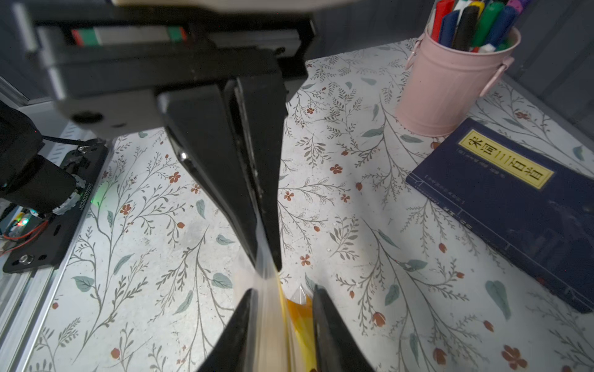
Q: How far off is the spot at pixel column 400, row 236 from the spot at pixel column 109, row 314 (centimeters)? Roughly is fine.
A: Around 33 cm
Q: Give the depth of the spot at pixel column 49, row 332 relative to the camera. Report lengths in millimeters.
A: Around 224 mm
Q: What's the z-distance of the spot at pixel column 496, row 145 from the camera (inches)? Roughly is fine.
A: Around 10 in
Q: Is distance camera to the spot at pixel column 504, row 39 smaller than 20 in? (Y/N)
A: Y
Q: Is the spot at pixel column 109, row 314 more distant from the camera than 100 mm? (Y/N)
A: Y
